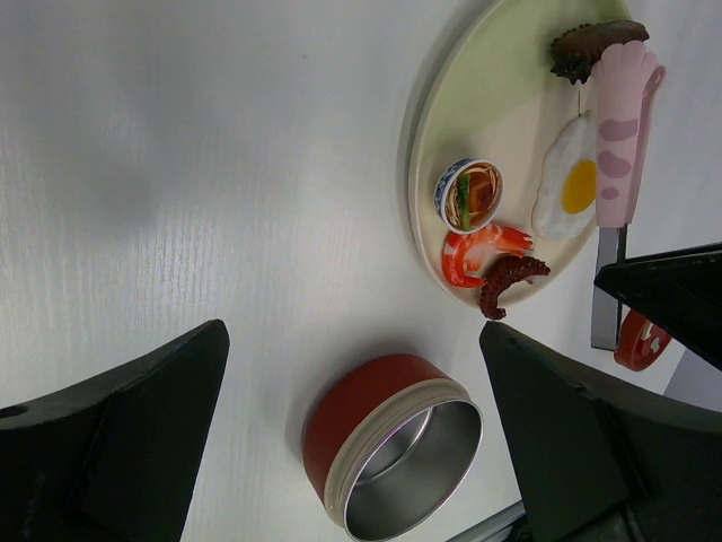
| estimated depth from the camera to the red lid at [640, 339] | 50.5 cm |
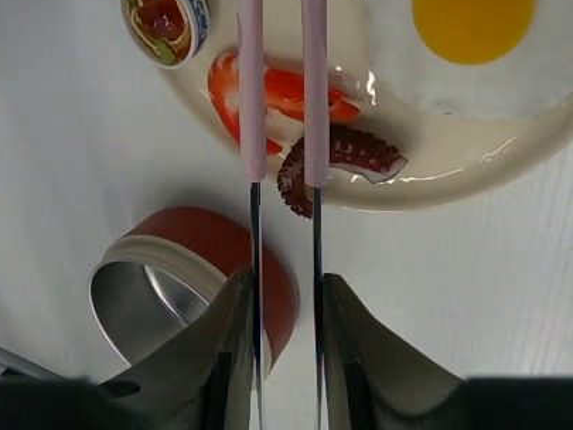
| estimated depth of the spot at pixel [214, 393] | 7.2 cm |
